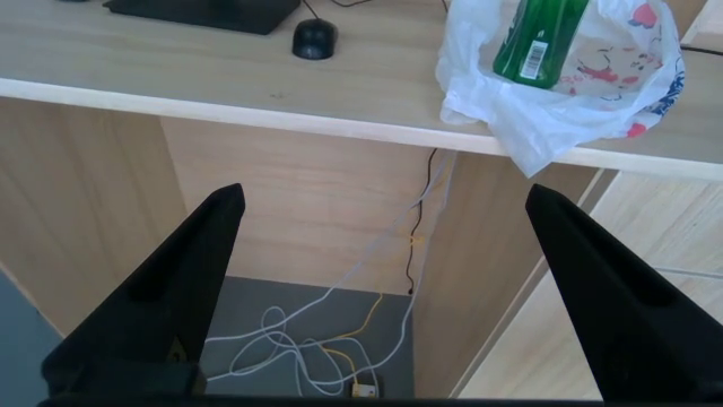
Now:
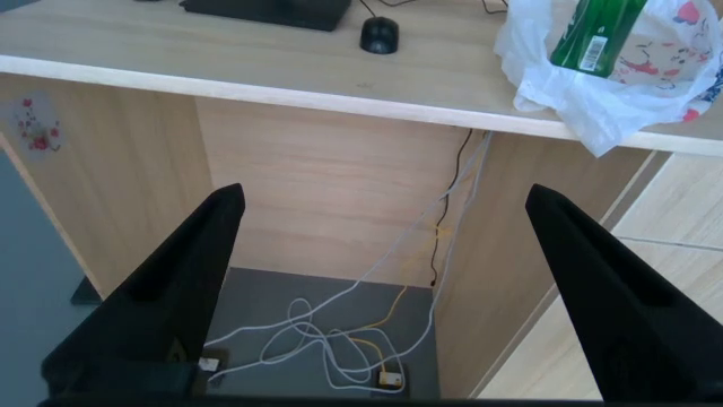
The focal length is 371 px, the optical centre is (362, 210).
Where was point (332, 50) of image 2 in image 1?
[260, 56]
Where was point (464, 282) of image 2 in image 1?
[437, 293]
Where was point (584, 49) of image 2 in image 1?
[525, 55]
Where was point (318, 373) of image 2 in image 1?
[288, 385]
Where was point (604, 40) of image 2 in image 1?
[545, 45]
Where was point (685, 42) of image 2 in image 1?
[642, 47]
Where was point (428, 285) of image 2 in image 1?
[406, 293]
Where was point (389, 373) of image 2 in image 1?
[362, 385]
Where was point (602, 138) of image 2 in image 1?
[533, 156]
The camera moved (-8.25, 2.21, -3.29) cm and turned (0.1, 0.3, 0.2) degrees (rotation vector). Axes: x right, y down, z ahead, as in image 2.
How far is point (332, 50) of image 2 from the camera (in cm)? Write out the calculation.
Match in image 1: (260, 56)
Lens distortion: small
Without the rotation = (260, 56) rotated by (-0.1, -0.3, -0.2) degrees = (257, 57)
Shift in x = 257 - 332 = -75 px
Pixels from centre = 257 - 362 = -105 px
Depth = (focal length · move right - pixels from centre · move ahead) / shift = (371 · (-8.25) - (-105) · (-3.29)) / (-75) = (-3060.75 - 345.45) / (-75) = -3406.2 / (-75) = 45.4 cm
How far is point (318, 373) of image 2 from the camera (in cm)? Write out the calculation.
Match in image 1: (288, 385)
Lens distortion: small
Without the rotation = (288, 385) rotated by (-0.1, -0.3, -0.2) degrees = (287, 386)
Shift in x = 287 - 318 = -31 px
Pixels from centre = 287 - 362 = -75 px
Depth = (focal length · move right - pixels from centre · move ahead) / shift = (371 · (-8.25) - (-75) · (-3.29)) / (-31) = (-3060.75 - 246.75) / (-31) = -3307.5 / (-31) = 106.7 cm
